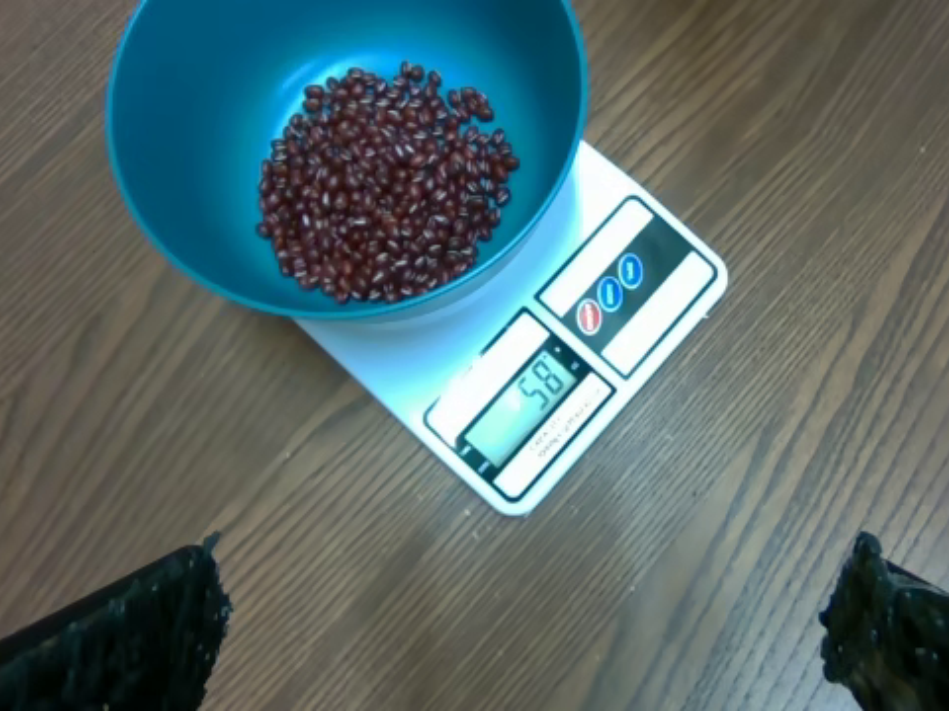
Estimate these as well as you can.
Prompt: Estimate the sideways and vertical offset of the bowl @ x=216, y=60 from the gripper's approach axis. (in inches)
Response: 5.1 in left / 2.6 in up

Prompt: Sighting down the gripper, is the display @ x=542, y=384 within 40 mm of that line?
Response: No

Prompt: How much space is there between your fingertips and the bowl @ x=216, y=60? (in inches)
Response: Approx. 10.2 in

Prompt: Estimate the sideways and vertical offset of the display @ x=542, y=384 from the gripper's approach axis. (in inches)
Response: 0.1 in right / 2.5 in down

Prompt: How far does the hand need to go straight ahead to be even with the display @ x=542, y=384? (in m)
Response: Approx. 0.179 m

